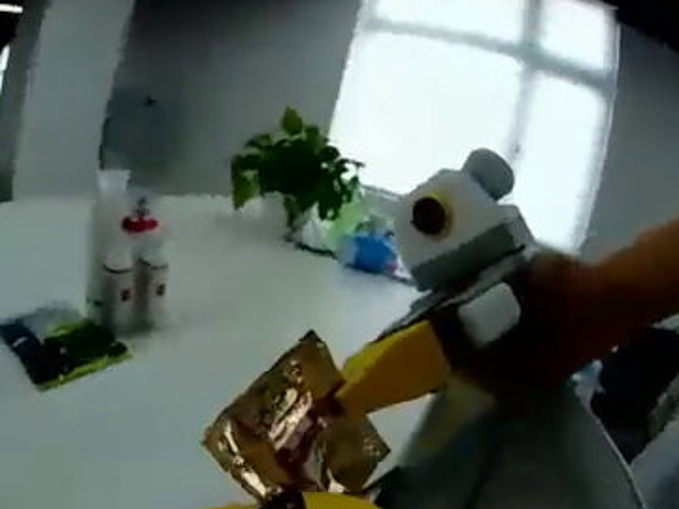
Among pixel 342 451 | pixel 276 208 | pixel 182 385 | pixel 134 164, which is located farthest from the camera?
pixel 134 164

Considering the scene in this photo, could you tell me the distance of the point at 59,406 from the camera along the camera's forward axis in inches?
10.25

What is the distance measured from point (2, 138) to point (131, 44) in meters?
1.637

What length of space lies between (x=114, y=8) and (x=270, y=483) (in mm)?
3302

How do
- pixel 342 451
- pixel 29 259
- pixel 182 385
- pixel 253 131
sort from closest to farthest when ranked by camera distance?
pixel 342 451 < pixel 182 385 < pixel 29 259 < pixel 253 131

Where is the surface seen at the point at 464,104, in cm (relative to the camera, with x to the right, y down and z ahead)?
(77.9, -92.2, 224.5)

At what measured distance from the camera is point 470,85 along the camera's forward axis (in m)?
2.216

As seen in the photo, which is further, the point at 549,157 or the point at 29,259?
the point at 549,157

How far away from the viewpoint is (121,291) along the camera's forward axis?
0.390 meters

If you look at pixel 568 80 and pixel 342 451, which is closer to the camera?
pixel 342 451

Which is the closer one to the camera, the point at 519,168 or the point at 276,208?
the point at 276,208

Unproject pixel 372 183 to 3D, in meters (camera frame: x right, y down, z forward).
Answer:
(0.212, -0.445, 2.488)

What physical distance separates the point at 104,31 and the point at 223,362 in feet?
9.865

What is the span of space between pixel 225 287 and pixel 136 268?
243mm

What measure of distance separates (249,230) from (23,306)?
2.467 ft

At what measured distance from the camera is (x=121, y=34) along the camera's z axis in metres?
2.403

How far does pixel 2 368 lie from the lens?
0.271m

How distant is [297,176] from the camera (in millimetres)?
1111

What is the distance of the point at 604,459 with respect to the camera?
152 mm

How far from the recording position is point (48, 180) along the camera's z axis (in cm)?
226.4

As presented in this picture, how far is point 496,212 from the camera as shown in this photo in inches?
8.34

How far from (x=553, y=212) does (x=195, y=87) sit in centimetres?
269.3

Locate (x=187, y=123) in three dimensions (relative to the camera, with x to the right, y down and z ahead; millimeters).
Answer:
(-1158, -1075, 2903)
